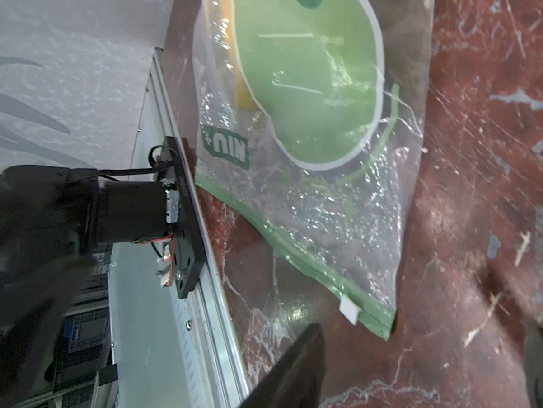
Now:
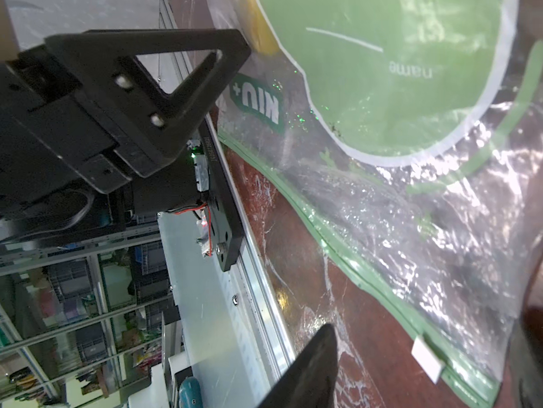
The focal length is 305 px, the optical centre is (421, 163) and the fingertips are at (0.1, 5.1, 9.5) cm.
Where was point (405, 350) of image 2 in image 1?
[334, 310]
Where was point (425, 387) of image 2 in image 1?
[348, 332]
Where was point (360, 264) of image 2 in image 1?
[305, 254]
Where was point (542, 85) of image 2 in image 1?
[400, 106]
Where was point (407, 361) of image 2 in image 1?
[336, 320]
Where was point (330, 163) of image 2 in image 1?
[285, 180]
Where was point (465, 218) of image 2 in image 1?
[372, 197]
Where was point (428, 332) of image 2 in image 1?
[350, 289]
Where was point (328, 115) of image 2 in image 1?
[286, 141]
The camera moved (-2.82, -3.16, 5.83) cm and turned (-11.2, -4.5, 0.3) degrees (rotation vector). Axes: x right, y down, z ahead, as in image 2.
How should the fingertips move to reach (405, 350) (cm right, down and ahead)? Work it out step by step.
In image 1: (334, 310)
Lens distortion: small
Without the rotation = (334, 310) rotated by (11.2, 4.5, -0.3) degrees = (365, 240)
Disparity in y = 240 - 350 = -110 px
Pixels from centre = 240 - 163 = 77 px
Depth = (focal length * move down - pixels from centre * move ahead) / disparity = (305 * (-3.16) - 77 * 5.83) / (-110) = (-963.8 - 448.91) / (-110) = -1412.71 / (-110) = 12.8 cm
Right of the camera: about -0.7 cm
Down from the camera: about 7.3 cm
Offset = (right, down, depth) - fingertips = (-0.7, 7.3, 12.8) - (0.1, 5.1, 9.5) = (-0.8, 2.2, 3.3) cm
Between the fingers? no
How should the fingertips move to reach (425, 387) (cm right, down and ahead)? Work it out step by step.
In image 1: (348, 332)
Lens distortion: small
Without the rotation = (348, 332) rotated by (11.2, 4.5, -0.3) degrees = (378, 259)
Disparity in y = 259 - 387 = -128 px
Pixels from centre = 259 - 163 = 96 px
Depth = (focal length * move down - pixels from centre * move ahead) / disparity = (305 * (-3.16) - 96 * 5.83) / (-128) = (-963.8 - 559.68) / (-128) = -1523.48 / (-128) = 11.9 cm
Right of the camera: about 0.2 cm
Down from the camera: about 8.2 cm
Offset = (right, down, depth) - fingertips = (0.2, 8.2, 11.9) - (0.1, 5.1, 9.5) = (0.1, 3.1, 2.4) cm
Between the fingers? no
